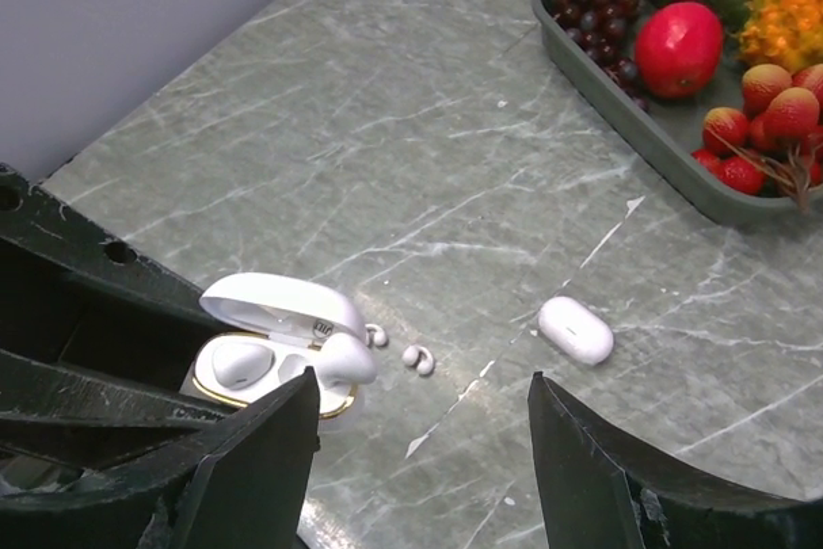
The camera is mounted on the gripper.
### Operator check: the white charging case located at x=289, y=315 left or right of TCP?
left

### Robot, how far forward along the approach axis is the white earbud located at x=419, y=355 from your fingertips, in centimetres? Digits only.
19.3

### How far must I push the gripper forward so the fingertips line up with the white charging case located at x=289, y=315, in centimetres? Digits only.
2.3

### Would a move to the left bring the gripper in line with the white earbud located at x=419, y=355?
Yes

